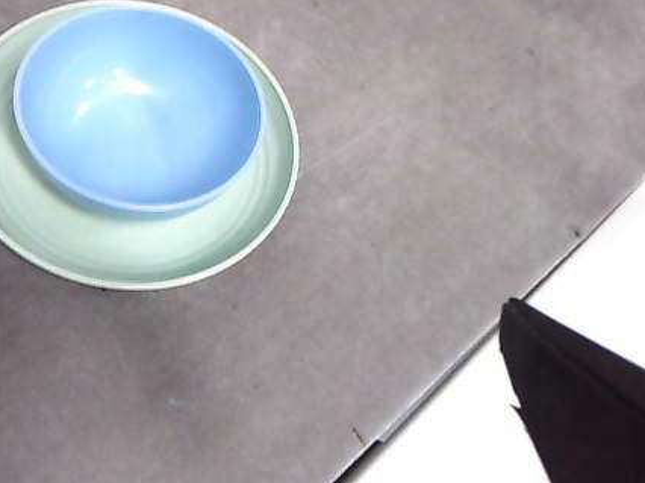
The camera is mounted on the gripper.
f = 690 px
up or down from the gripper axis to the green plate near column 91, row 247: down
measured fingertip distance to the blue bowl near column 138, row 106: 0.33 m
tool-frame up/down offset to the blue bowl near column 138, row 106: 0.05 m down
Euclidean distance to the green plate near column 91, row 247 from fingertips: 0.27 m
